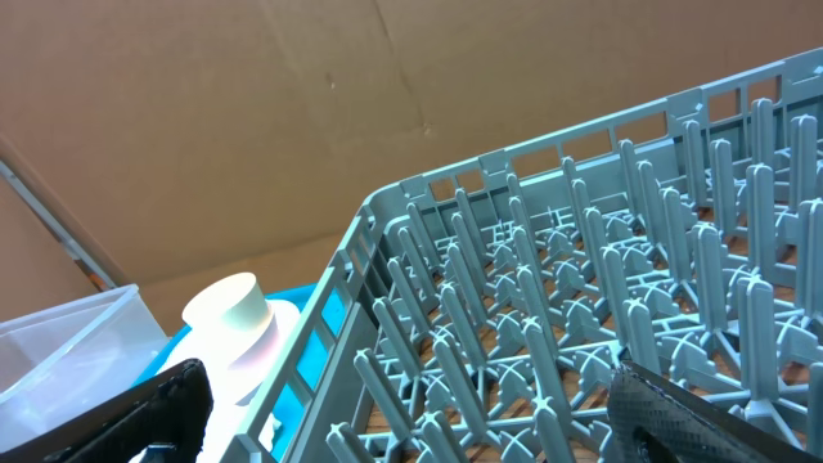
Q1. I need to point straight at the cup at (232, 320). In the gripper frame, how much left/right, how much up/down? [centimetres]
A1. left 16.6 cm, down 16.8 cm

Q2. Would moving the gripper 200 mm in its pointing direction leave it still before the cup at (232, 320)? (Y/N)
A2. Y

